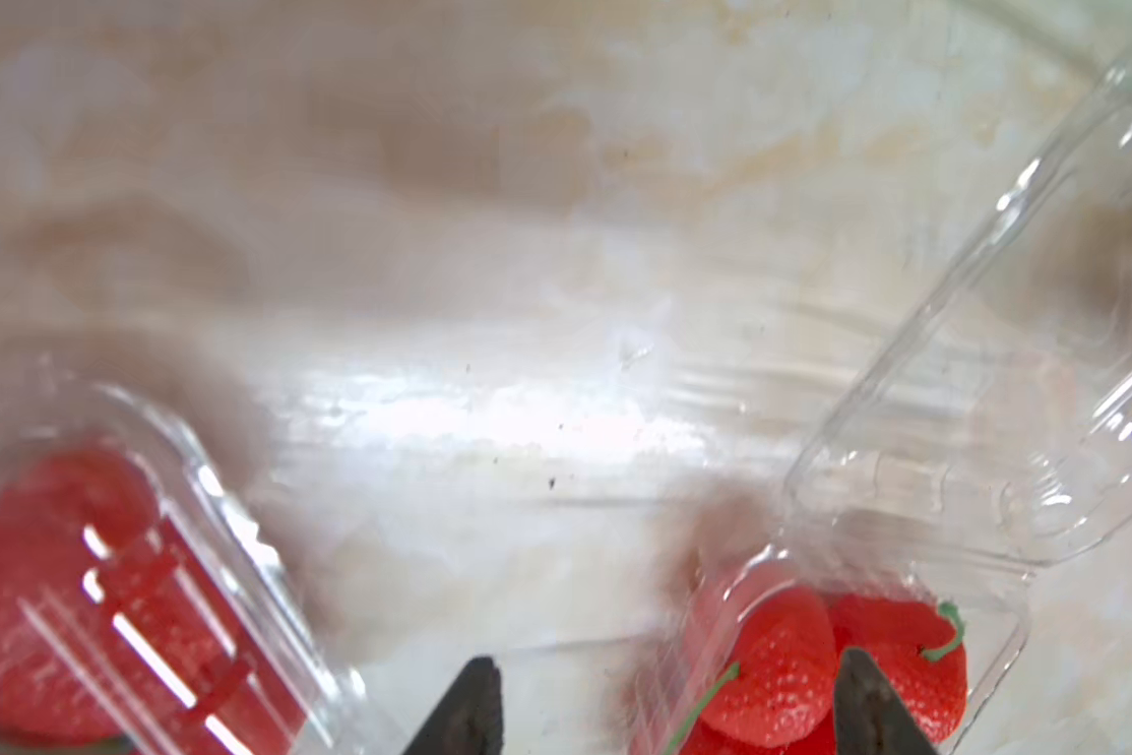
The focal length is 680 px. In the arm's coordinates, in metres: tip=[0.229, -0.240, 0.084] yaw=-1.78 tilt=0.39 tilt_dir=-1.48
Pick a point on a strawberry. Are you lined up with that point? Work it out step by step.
Strawberry: at (903, 630)
Spot straight below the gripper: (548, 430)
Gap right in the picture ≈ 0.085 m
Gap up in the picture ≈ -0.060 m
Picture right, in the arm's axes = (cos(yaw), sin(yaw)) = (cos(-1.78), sin(-1.78)) = (-0.208, -0.978)
Picture up, in the arm's axes = (-sin(yaw), cos(yaw)) = (0.978, -0.208)
Move = gap right * picture right + gap up * picture up = 0.085 * (-0.208, -0.978) + (-0.060) * (0.978, -0.208) = (-0.076, -0.071) m
Target = tip + move = (0.229, -0.240) + (-0.076, -0.071) = (0.153, -0.311) m
Length of the move = sqrt((-0.076)^2 + (-0.071)^2) = 0.104 m
Lined up (within 0.02 m)? 0.104 >= 0.02, so no
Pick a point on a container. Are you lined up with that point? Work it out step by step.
Container: at (22, 706)
Spot straight below the gripper: (548, 430)
Gap right in the picture ≈ -0.085 m
Gap up in the picture ≈ -0.004 m
Picture right, in the arm's axes = (cos(yaw), sin(yaw)) = (cos(-1.78), sin(-1.78)) = (-0.208, -0.978)
Picture up, in the arm's axes = (-sin(yaw), cos(yaw)) = (0.978, -0.208)
Move = gap right * picture right + gap up * picture up = -0.085 * (-0.208, -0.978) + (-0.004) * (0.978, -0.208) = (0.014, 0.084) m
Target = tip + move = (0.229, -0.240) + (0.014, 0.084) = (0.243, -0.156) m
Length of the move = sqrt(0.014^2 + 0.084^2) = 0.085 m
Lined up (within 0.02 m)? 0.085 >= 0.02, so no
